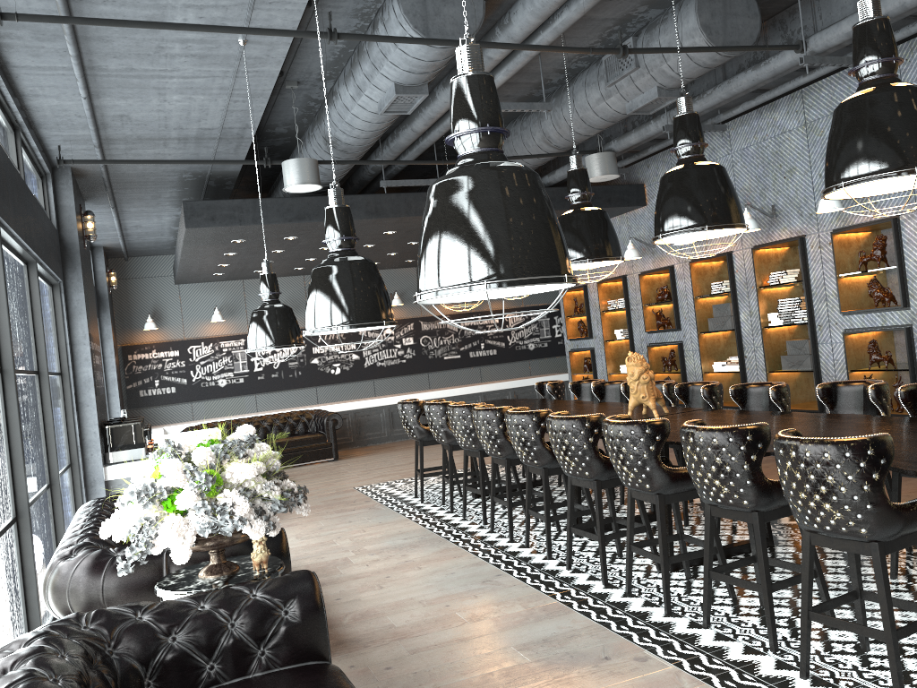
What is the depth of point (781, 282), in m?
8.66
